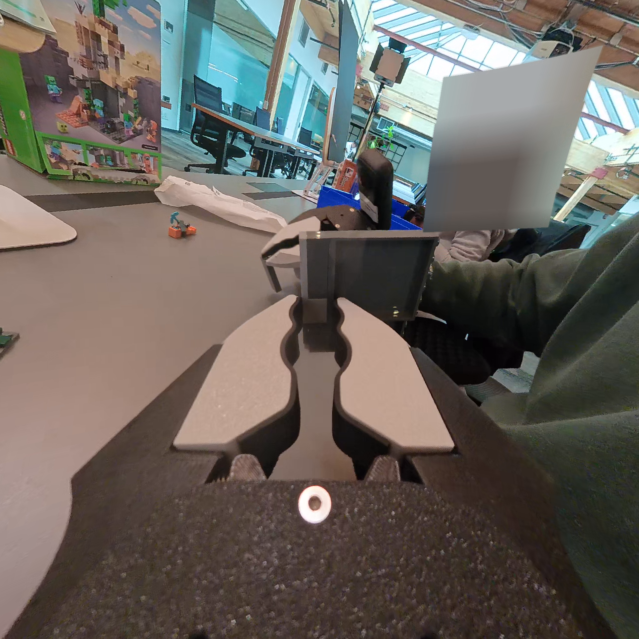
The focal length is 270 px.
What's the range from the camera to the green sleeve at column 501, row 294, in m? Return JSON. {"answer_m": 0.38}
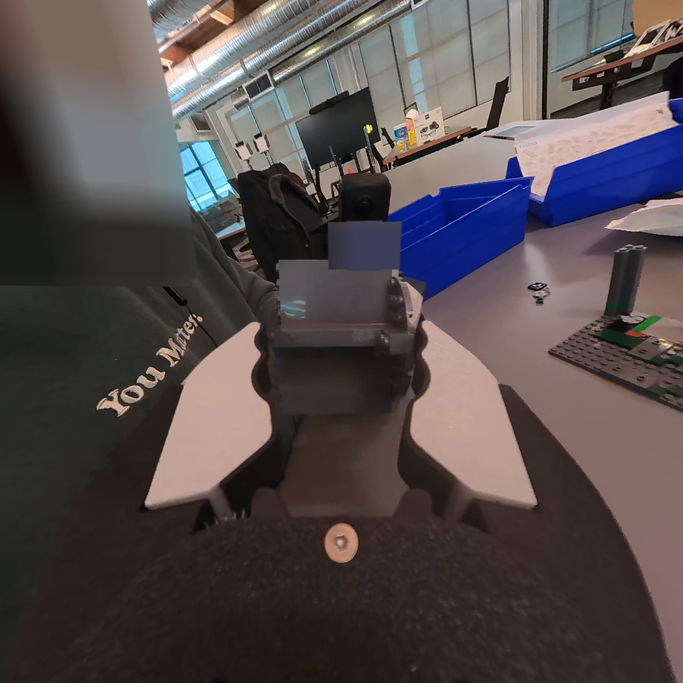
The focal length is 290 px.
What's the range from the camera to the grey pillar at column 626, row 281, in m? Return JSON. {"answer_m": 0.28}
